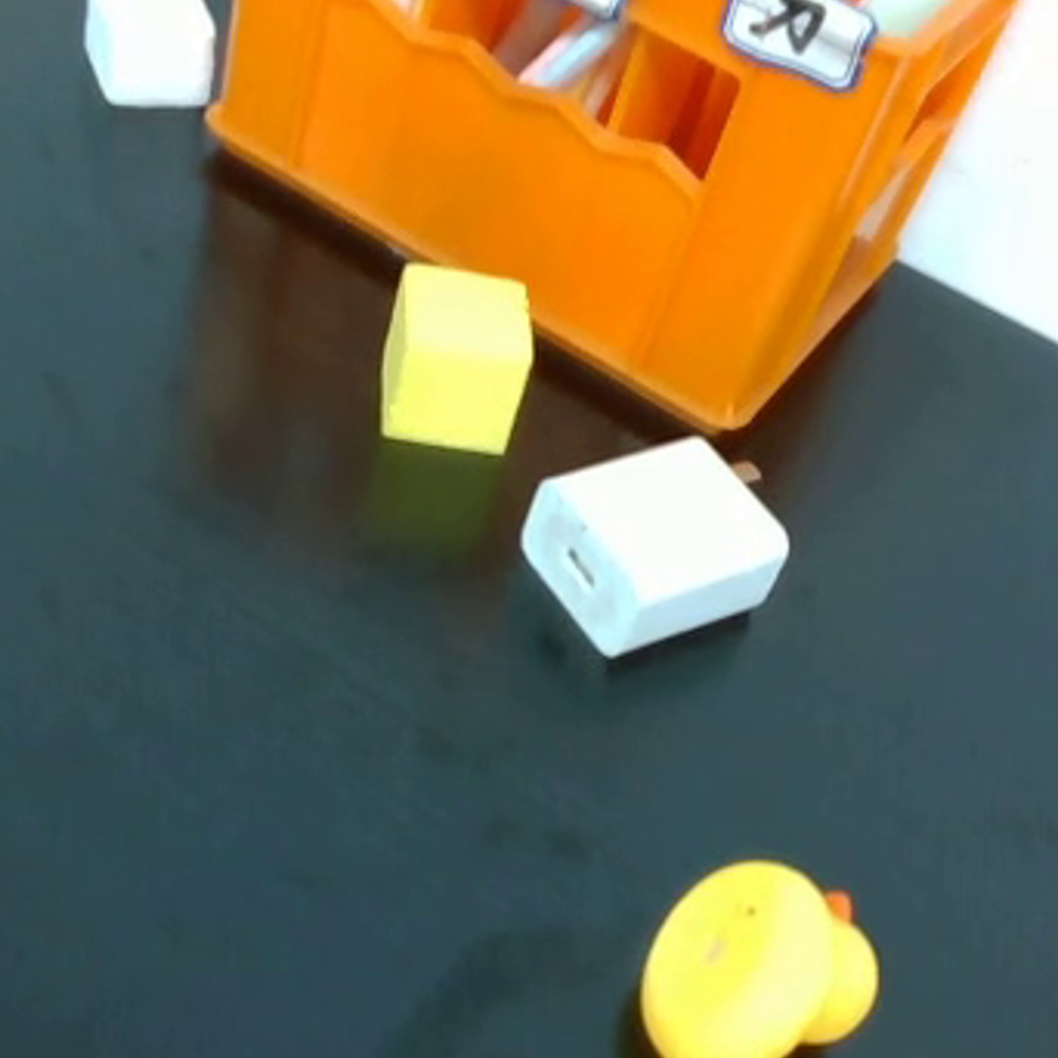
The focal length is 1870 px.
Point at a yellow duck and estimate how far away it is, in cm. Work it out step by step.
Position in the image: (753, 976)
Endpoints: (699, 884), (794, 1047)
Span in pixels = √((794 − 699)² + (1047 − 884)²) = 189 px
Real span ≈ 4.1 cm
Distance from the camera = focal length × real span / span in pixels = 1870 × 4.1 / 189 = 40.6 cm
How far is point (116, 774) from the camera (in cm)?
42.3
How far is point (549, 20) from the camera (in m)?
0.52
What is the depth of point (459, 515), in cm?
50.0
